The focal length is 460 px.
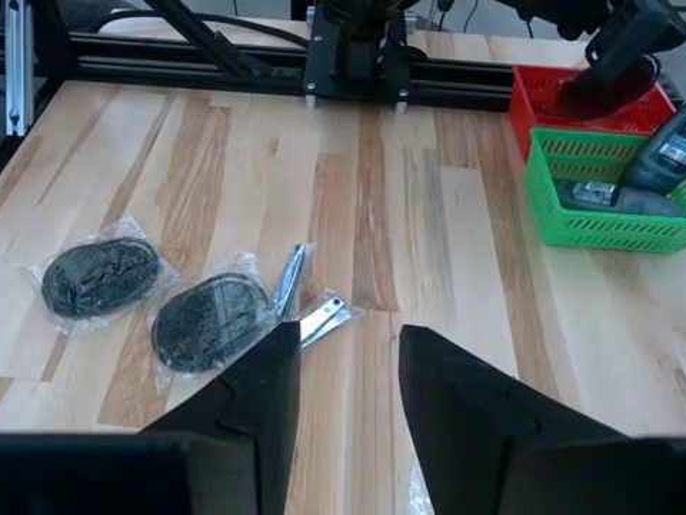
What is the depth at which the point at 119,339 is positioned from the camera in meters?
0.355

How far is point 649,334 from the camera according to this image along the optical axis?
0.404m

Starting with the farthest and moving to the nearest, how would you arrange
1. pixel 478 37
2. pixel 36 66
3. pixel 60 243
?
pixel 478 37 → pixel 36 66 → pixel 60 243

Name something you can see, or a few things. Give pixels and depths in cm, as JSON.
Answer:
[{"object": "small dark bottle", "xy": [679, 136], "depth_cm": 44.0}, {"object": "tubes", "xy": [290, 278], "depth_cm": 39.5}]

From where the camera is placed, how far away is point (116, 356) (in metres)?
0.346

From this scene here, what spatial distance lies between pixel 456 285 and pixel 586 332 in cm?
11.0

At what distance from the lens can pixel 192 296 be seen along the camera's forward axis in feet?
1.230

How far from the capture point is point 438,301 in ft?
1.328

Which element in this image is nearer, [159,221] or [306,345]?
[306,345]

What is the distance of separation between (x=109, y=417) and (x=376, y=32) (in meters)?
0.450

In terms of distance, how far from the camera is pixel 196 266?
0.403 metres

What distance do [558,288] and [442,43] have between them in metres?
0.398

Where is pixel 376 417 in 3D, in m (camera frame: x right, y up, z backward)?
(0.024, -0.116, -0.340)

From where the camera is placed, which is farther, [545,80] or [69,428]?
[545,80]

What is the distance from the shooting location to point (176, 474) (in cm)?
3.5

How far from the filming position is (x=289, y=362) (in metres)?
0.083

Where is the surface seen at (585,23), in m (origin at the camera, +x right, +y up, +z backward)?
(0.207, 0.201, -0.414)

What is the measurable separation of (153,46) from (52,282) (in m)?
0.350
